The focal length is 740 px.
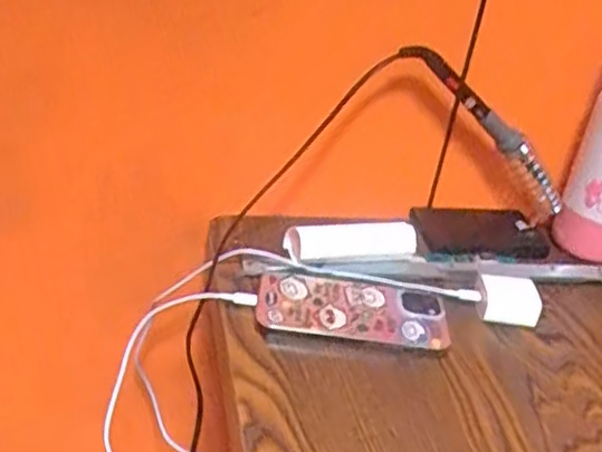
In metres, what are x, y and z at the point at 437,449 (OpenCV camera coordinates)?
(0.084, 0.137, 0.461)

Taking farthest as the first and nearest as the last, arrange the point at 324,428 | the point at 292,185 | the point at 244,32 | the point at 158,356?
the point at 158,356 > the point at 292,185 > the point at 244,32 > the point at 324,428

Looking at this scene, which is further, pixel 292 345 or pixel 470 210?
pixel 470 210

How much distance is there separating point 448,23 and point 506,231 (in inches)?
8.84

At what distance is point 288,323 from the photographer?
20.74 inches

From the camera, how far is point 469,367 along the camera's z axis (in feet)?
1.713

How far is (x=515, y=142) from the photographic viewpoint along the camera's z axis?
2.003 ft

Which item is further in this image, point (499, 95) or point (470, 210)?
point (470, 210)

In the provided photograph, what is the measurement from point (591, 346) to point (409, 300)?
0.465 feet

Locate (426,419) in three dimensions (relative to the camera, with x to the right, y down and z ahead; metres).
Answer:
(0.080, 0.123, 0.477)

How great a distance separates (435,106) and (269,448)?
0.304 m

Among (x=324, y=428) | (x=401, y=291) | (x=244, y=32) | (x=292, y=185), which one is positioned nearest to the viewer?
(x=324, y=428)

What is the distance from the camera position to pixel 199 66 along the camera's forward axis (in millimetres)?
516

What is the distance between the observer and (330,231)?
0.580m

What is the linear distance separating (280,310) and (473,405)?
146mm

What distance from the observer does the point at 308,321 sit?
52.8cm

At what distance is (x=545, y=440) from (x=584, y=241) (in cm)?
23.4

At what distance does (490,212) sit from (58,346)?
20.68 inches

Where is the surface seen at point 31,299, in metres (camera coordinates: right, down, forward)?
(-0.292, 0.080, 0.802)

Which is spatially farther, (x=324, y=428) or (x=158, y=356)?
(x=158, y=356)

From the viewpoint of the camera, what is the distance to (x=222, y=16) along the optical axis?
0.462 metres

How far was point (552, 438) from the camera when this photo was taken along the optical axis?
0.486 metres

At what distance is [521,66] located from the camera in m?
0.613
